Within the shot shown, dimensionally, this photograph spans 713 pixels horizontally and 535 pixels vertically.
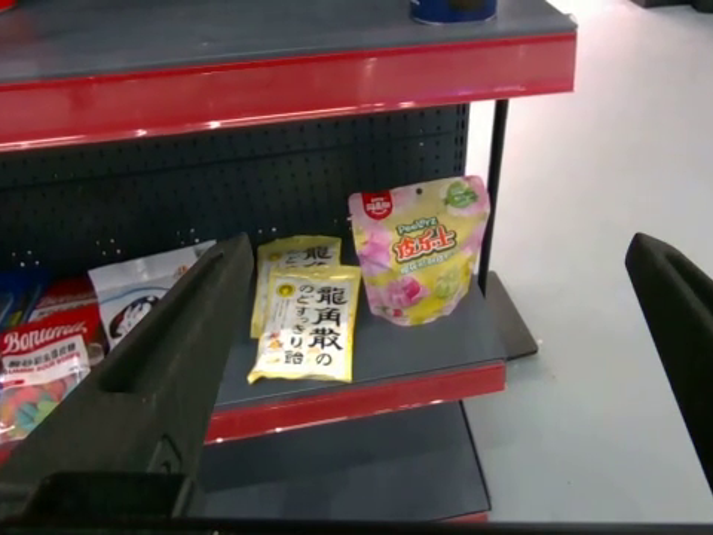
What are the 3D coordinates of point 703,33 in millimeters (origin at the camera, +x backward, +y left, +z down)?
(-2331, -1752, -1185)

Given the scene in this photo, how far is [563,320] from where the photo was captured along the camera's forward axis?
132.3cm

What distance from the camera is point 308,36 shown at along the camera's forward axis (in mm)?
342

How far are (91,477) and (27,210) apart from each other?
811 millimetres

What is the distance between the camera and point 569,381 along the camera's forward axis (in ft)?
3.937

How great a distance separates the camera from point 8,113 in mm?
322

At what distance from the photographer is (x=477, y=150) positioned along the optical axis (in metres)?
1.793

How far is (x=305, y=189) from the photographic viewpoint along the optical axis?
777mm

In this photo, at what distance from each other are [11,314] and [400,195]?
0.583m

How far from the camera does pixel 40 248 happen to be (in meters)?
0.795

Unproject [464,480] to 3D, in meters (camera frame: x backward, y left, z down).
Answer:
(-0.949, -0.214, 0.420)

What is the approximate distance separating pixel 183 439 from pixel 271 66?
28.3 centimetres

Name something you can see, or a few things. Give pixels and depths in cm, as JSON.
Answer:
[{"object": "pink-green bag", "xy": [421, 244], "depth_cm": 61.5}, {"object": "yellow bag", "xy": [303, 321], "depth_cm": 68.3}]

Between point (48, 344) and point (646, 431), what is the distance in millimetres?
1200

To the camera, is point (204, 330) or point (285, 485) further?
point (285, 485)

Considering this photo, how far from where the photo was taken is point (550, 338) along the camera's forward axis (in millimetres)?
1289

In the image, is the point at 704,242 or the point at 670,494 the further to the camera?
the point at 704,242

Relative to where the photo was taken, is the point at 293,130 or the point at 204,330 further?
the point at 293,130
